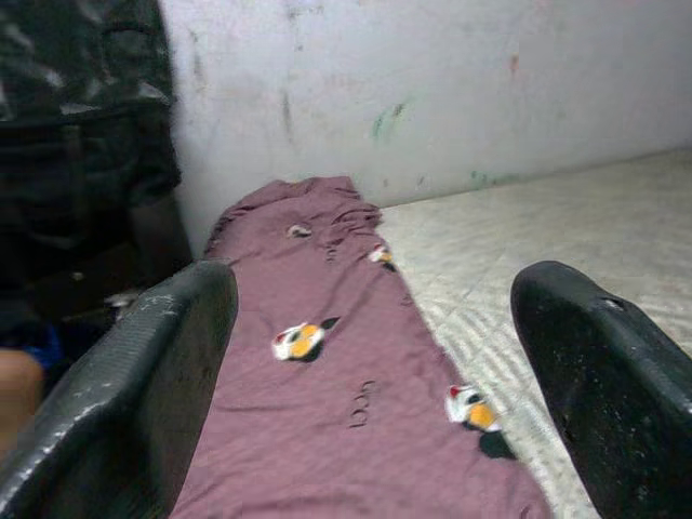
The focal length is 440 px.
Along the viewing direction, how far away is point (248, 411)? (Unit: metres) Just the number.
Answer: 0.634
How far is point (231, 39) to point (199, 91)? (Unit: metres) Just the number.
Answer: 0.164
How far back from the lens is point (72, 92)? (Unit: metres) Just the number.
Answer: 1.132
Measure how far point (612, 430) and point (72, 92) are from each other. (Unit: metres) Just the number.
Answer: 1.382
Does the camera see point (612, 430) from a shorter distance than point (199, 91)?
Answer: yes
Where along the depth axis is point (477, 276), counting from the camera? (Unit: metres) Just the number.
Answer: 0.914
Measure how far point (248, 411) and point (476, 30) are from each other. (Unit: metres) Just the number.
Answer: 1.202
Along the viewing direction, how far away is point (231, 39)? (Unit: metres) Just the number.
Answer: 1.182
